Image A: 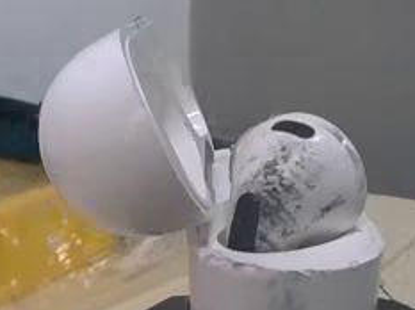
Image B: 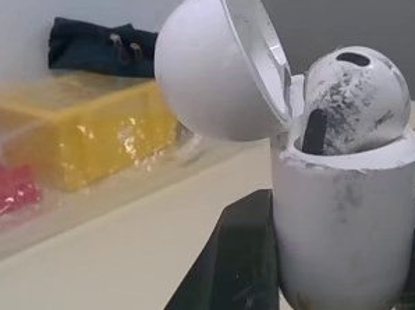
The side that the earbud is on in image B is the right.
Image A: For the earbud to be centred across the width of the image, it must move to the left.
